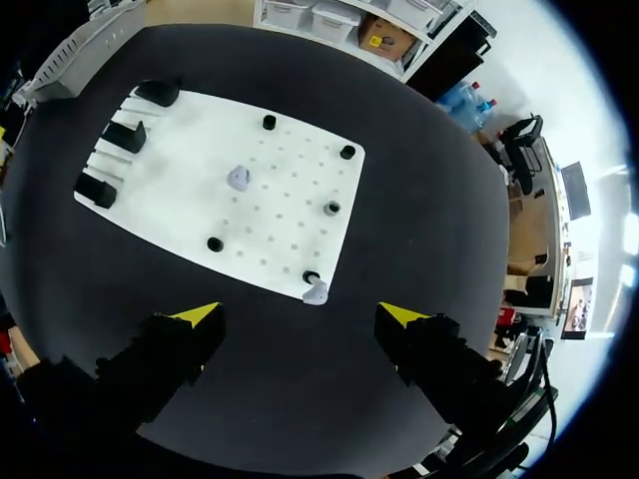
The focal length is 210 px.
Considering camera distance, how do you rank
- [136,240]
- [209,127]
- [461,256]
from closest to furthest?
1. [136,240]
2. [209,127]
3. [461,256]

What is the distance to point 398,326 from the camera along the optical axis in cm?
8.7

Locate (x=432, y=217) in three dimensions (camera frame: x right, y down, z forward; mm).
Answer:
(150, -19, 220)

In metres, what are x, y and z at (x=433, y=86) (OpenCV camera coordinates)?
(1.006, -1.167, 1.146)

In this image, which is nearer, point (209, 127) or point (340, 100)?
point (209, 127)

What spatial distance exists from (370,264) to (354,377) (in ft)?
0.393

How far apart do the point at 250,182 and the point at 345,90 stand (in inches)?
6.72

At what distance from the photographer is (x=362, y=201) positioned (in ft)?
0.651

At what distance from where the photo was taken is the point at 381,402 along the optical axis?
7.01 inches

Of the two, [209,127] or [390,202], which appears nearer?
[209,127]

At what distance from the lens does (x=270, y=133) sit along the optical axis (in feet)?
0.590

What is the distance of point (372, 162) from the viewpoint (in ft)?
0.681

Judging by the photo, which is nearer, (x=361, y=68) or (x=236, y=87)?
(x=236, y=87)

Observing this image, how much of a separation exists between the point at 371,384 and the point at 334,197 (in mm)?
203

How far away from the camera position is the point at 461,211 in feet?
0.780

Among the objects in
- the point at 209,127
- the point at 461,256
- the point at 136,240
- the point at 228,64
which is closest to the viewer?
the point at 136,240

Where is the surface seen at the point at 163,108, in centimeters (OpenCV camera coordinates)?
(-15.4, -13.3, 15.7)

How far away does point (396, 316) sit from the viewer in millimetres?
93

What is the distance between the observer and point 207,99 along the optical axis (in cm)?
17.0

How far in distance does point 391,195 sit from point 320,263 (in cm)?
10.7

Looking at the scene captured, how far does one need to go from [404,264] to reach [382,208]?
64 mm

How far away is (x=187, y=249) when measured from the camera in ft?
0.502

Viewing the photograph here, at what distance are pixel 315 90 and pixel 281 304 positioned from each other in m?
0.231
